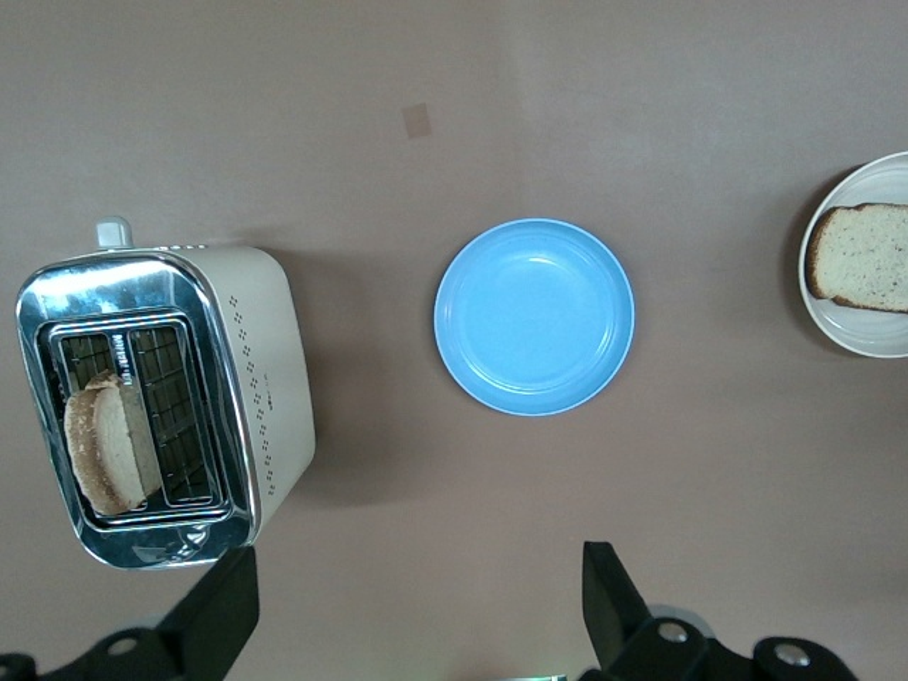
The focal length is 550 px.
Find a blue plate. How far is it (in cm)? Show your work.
Location: (534, 304)
Opposite edges: (434, 317), (633, 317)
Size in pixels = 633 - 434 = 199 px
Real size ≈ 19.8 cm
Depth = focal length × real size / size in pixels = 550 × 19.8 / 199 = 54.7 cm
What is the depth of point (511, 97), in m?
0.529
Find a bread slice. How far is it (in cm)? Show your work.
Location: (859, 244)
Opposite edges: (856, 206), (856, 307)
Size in pixels = 307 - 206 = 101 px
Real size ≈ 9.8 cm
Depth = focal length × real size / size in pixels = 550 × 9.8 / 101 = 53.4 cm
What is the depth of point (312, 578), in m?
0.636
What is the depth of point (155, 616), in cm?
65.0
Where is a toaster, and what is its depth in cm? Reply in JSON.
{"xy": [193, 327], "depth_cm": 39.5}
